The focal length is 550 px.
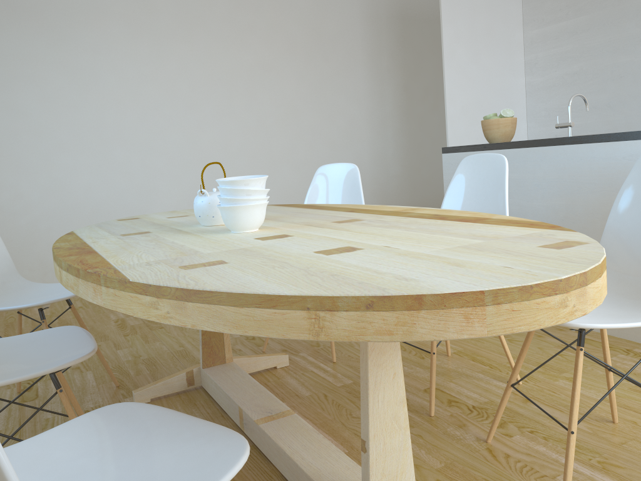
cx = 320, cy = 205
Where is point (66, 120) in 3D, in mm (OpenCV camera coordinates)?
(-2069, -690, 4504)

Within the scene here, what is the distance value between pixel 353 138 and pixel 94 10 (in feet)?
8.86

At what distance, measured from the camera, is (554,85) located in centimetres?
484

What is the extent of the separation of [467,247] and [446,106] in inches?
149

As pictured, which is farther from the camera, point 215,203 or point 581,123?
point 581,123

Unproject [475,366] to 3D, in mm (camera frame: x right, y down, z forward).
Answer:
(661, 685, 2365)

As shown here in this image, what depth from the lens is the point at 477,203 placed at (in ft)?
7.52

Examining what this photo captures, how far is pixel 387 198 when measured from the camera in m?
6.06

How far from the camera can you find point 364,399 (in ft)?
3.93

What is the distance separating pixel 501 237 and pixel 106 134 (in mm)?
4157

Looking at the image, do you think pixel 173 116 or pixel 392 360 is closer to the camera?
pixel 392 360

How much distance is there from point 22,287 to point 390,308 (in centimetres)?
210

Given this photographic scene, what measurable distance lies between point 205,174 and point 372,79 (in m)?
2.10

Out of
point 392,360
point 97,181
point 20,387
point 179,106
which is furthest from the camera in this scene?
point 179,106

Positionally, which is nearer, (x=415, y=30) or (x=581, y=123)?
(x=581, y=123)

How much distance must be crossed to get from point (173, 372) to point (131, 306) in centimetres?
169

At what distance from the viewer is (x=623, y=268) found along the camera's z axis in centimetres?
166

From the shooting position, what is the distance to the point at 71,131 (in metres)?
4.53

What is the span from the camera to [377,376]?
3.92 feet

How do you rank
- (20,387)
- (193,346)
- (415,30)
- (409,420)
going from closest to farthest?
(409,420), (20,387), (193,346), (415,30)

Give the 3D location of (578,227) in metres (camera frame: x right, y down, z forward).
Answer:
(1.26, 0.11, 2.72)

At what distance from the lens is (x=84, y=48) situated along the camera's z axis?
455 cm

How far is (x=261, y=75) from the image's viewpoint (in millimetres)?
5307
